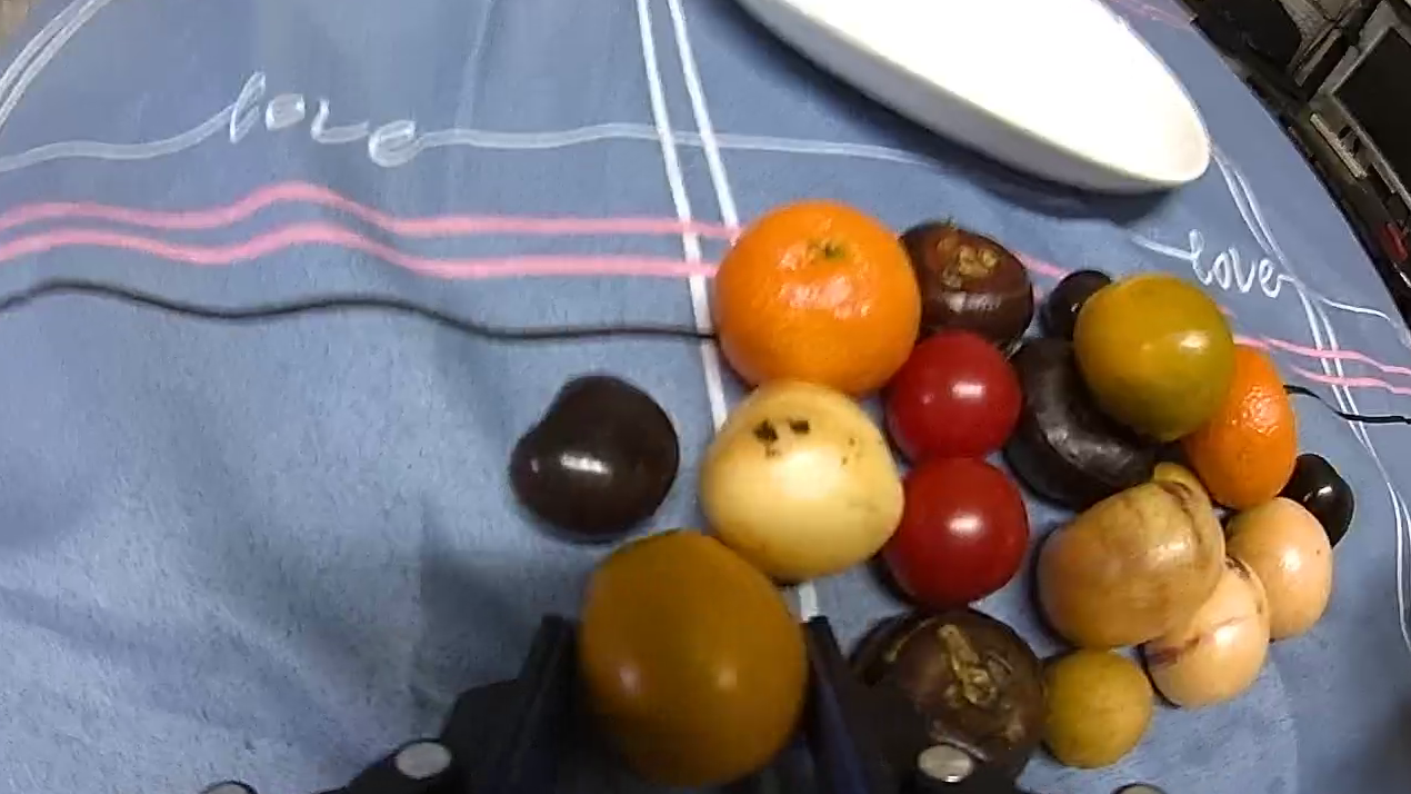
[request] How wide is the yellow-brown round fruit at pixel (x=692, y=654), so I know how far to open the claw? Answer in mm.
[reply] 35 mm
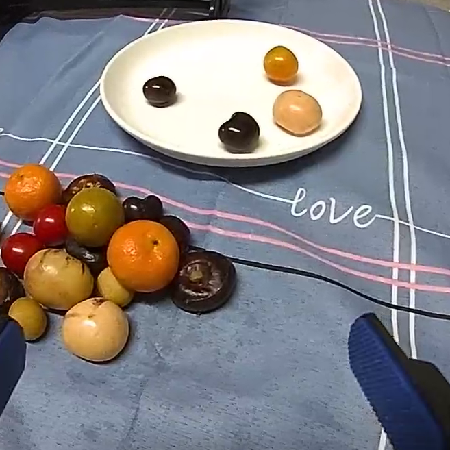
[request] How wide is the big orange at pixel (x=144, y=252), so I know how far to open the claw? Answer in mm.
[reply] 44 mm
